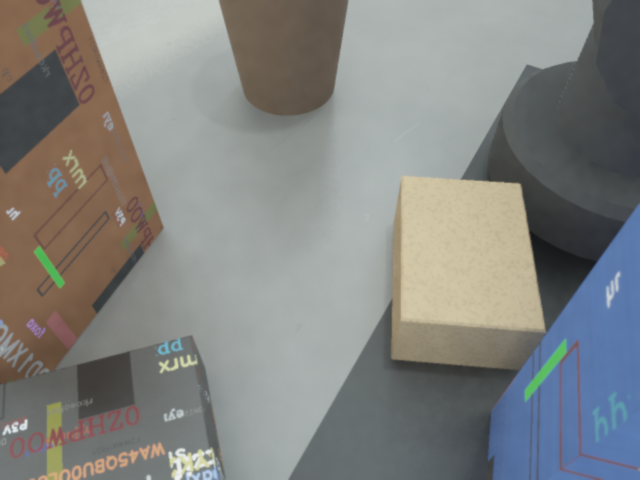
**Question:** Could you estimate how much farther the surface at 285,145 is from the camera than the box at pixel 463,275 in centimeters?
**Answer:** about 8.6 cm

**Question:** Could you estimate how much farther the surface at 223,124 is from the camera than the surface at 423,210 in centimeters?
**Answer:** about 7.7 cm

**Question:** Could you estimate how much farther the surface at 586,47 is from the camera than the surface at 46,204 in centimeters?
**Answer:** about 3.8 cm

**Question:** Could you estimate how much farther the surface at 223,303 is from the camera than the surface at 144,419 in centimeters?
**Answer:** about 5.8 cm

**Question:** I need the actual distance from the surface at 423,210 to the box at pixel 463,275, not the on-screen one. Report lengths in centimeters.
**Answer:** about 3.2 cm

